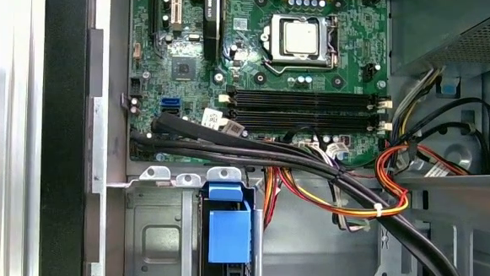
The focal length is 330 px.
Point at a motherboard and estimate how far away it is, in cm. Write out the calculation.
Pixel: (255, 56)
Edges: (129, 68), (387, 68)
Apparent size = 387 − 129 = 258 px
Physical size ≈ 24.8 cm
Distance = focal length × physical size ÷ apparent size = 330 × 24.8 ÷ 258 = 31.7 cm
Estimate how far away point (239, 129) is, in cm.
25.4
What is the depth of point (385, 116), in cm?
30.2
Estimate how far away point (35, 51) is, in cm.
31.5
